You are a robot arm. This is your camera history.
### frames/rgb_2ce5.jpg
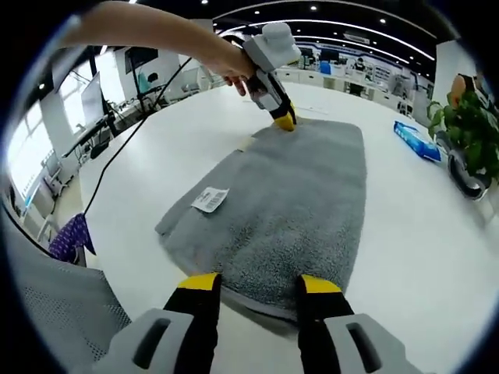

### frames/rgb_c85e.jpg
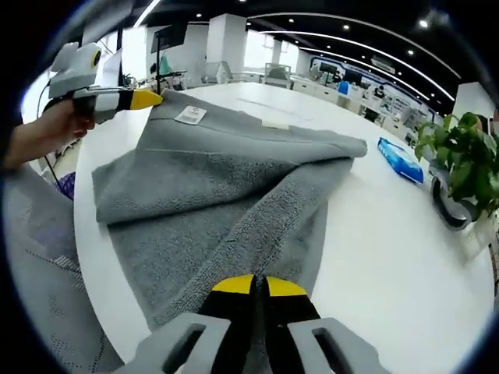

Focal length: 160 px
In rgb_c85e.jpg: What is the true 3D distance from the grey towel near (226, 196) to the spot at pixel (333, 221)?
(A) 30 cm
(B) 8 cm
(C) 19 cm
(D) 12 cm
(D) 12 cm
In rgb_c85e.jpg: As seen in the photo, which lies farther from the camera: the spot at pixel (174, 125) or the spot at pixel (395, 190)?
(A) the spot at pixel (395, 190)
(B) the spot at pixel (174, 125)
(A) the spot at pixel (395, 190)
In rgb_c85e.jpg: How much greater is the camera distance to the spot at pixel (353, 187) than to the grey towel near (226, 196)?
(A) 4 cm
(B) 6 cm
(B) 6 cm
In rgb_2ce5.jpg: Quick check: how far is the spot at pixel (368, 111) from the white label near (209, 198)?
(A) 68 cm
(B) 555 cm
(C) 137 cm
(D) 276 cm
(A) 68 cm
